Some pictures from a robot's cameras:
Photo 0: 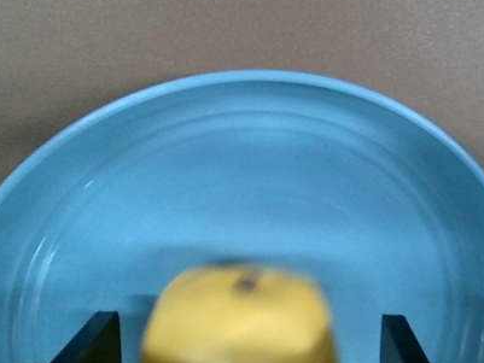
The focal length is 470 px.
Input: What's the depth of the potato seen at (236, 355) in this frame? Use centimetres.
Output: about 14.2 centimetres
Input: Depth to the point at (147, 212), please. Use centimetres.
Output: about 15.8 centimetres
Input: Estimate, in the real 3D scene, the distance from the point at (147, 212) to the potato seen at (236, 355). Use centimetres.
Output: about 5.3 centimetres
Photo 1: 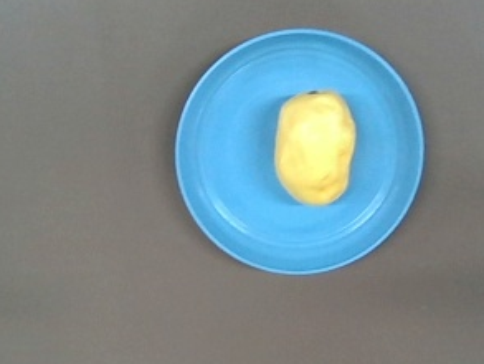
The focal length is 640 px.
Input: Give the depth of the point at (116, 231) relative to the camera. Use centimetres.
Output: about 55.2 centimetres
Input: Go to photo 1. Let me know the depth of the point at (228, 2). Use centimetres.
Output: about 50.9 centimetres
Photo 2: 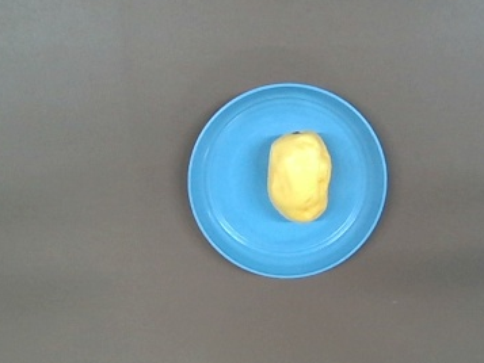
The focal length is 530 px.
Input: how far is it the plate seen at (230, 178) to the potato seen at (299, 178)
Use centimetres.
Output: about 8.2 centimetres
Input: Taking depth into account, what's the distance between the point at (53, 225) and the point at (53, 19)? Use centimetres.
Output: about 20.8 centimetres
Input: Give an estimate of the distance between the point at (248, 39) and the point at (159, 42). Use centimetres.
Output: about 8.7 centimetres
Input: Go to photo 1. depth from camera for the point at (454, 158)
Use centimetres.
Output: about 52.7 centimetres
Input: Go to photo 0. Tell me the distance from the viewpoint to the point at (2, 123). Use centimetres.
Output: about 15.4 centimetres
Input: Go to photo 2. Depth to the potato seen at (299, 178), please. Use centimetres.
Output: about 48.5 centimetres
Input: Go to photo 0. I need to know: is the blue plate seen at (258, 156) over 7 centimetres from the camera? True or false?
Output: true
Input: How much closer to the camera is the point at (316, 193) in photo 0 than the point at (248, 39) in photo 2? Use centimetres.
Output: 35.8 centimetres
